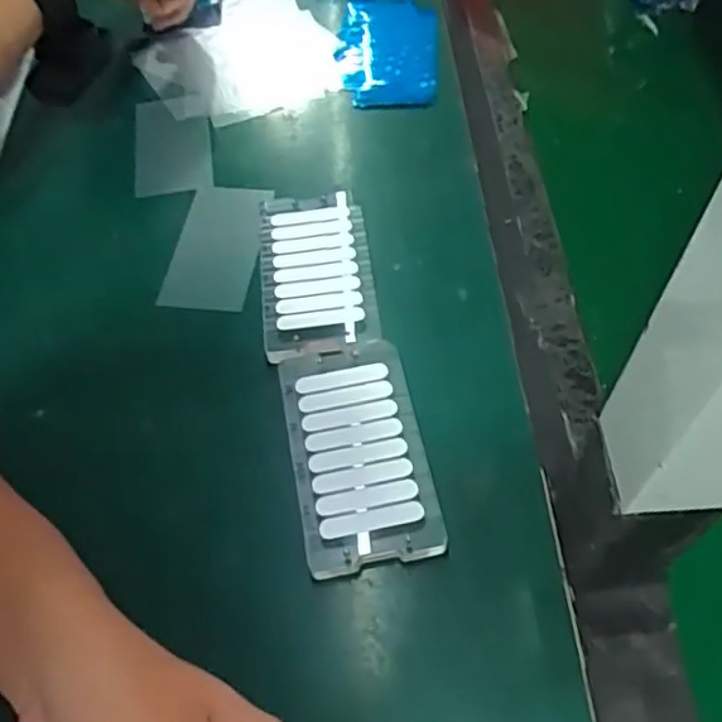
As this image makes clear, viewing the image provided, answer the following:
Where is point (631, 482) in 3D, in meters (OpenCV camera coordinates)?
(0.093, 0.042, 0.248)

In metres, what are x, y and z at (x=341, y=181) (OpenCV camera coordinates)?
(-0.014, -0.125, 0.502)

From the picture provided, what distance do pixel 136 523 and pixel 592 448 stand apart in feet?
0.752

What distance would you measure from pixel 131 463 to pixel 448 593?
0.179 meters

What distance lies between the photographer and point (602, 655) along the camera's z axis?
32.1 cm

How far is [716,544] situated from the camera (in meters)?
0.368

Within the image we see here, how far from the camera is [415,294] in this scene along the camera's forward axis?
0.443 metres

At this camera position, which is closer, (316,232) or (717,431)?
(717,431)

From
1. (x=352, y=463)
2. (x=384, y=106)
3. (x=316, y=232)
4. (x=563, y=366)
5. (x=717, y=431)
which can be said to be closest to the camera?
(x=717, y=431)

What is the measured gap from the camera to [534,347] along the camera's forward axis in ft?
1.359

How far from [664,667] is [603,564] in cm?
5.9

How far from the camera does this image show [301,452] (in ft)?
1.219

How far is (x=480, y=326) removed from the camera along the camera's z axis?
1.384ft

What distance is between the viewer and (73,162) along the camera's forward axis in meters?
0.517

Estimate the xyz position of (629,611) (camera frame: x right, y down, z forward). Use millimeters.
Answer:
(122, 114, 329)

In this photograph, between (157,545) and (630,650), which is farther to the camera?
(157,545)

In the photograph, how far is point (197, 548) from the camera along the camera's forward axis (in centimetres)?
36.7

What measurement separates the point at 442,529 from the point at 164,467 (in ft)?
0.501

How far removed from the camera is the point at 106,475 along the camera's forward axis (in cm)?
38.9

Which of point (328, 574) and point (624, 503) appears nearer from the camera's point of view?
point (624, 503)

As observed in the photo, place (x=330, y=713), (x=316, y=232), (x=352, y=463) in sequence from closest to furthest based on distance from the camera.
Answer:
1. (x=330, y=713)
2. (x=352, y=463)
3. (x=316, y=232)

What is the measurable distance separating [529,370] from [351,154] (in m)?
0.208

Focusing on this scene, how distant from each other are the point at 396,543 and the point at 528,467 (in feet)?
0.263
